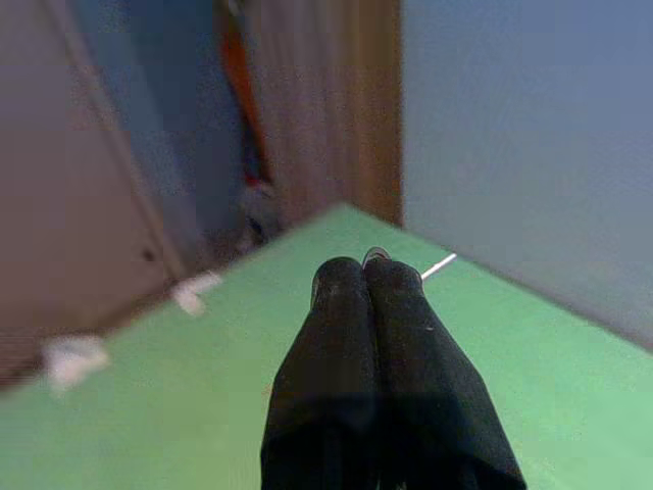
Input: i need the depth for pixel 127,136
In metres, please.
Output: 0.954 m
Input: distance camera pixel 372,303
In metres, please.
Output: 0.077 m
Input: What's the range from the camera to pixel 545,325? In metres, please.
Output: 0.369 m
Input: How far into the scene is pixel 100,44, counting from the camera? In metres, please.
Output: 0.868 m
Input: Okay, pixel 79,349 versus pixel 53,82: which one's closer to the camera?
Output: pixel 79,349
